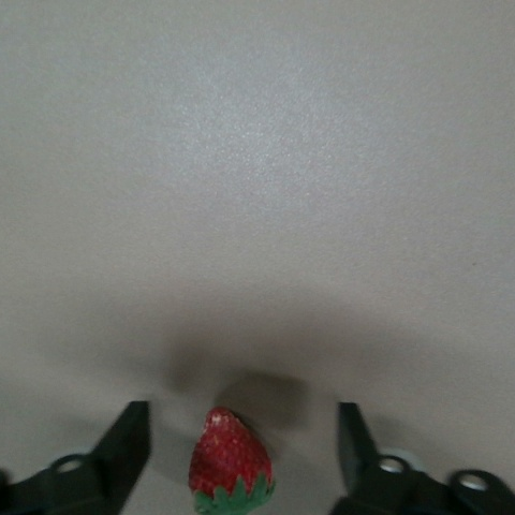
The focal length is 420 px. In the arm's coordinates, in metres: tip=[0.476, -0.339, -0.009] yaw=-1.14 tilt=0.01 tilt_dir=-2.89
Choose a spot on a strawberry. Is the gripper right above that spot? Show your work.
Strawberry: at (231, 477)
Spot straight below the gripper: (243, 419)
Gap right in the picture ≈ -0.003 m
Gap up in the picture ≈ -0.009 m
Picture right, in the arm's axes = (cos(yaw), sin(yaw)) = (cos(-1.14), sin(-1.14)) = (0.418, -0.909)
Picture up, in the arm's axes = (-sin(yaw), cos(yaw)) = (0.909, 0.418)
Move = gap right * picture right + gap up * picture up = -0.003 * (0.418, -0.909) + (-0.009) * (0.909, 0.418) = (-0.009, -0.001) m
Target = tip + move = (0.476, -0.339) + (-0.009, -0.001) = (0.467, -0.340) m
Distance to move = sqrt((-0.009)^2 + (-0.001)^2) = 0.009 m
Lined up (within 0.02 m)? 0.009 < 0.02, so yes
